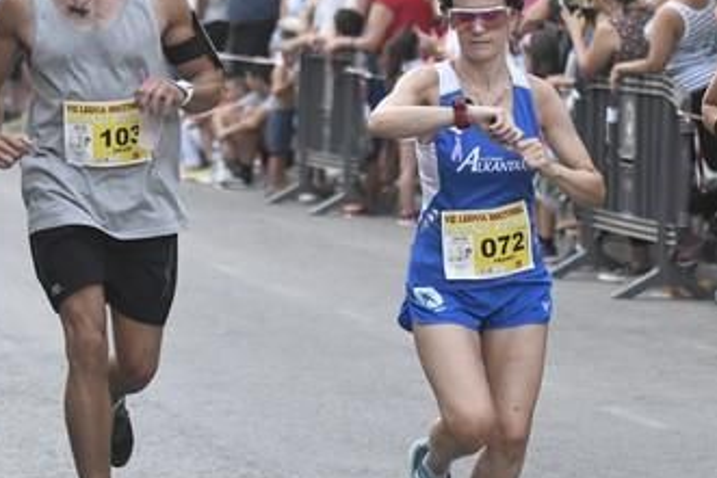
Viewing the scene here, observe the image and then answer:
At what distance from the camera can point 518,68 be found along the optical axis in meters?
8.70

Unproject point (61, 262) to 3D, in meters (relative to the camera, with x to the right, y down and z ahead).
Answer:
(-0.79, 0.06, 8.91)

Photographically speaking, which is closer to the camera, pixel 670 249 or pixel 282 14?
pixel 670 249

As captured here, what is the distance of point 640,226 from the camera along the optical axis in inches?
652

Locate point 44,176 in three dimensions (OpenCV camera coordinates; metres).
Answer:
(-0.84, -0.17, 8.98)

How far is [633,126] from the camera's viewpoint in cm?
1656

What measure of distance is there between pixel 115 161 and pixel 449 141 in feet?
3.36

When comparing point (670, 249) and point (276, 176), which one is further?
point (276, 176)

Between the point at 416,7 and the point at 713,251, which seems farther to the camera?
the point at 416,7

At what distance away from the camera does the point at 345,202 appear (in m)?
21.7

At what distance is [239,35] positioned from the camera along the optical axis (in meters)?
24.0

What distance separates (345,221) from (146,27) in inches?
472

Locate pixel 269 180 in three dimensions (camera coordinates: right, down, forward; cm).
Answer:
(-61, -40, 2308)

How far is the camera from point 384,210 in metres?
21.7

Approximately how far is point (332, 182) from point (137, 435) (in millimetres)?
11041

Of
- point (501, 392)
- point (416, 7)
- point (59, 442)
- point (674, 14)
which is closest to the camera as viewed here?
point (501, 392)

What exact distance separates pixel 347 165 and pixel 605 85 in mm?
4778

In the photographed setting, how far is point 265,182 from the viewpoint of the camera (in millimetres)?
23524

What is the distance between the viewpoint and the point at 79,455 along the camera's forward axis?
9.00m

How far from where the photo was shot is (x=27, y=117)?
9.25 m

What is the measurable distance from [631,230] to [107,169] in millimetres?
7953

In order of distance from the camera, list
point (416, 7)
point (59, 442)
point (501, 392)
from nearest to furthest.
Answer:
point (501, 392), point (59, 442), point (416, 7)

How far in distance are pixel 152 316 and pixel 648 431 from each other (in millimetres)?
3128
